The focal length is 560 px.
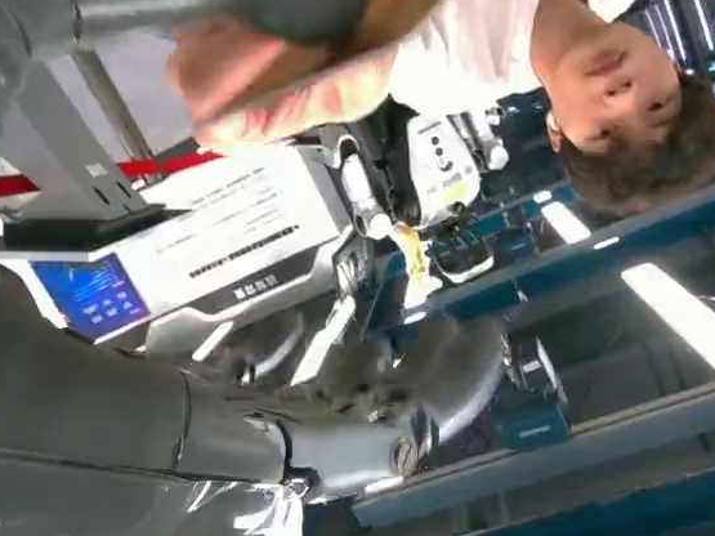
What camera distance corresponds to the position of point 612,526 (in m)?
1.984

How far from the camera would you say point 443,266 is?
7.157 feet

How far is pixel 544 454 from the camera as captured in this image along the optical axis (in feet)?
7.309

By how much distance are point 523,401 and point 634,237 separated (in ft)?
7.625

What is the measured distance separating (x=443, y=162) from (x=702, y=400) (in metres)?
1.324

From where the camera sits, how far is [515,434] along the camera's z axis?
2072 millimetres

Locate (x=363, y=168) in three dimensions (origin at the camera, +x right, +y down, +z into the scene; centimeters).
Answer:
(2.4, -35.1, 196.0)

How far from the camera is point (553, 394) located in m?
2.075

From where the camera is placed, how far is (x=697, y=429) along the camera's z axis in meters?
2.097

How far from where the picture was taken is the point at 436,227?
2159 millimetres

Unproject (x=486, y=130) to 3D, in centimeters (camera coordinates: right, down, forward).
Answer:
(51.8, -55.1, 222.1)

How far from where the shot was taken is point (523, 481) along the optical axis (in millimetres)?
2292

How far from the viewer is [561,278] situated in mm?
4013

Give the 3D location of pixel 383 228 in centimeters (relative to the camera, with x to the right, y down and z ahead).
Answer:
(9.3, -14.0, 198.3)
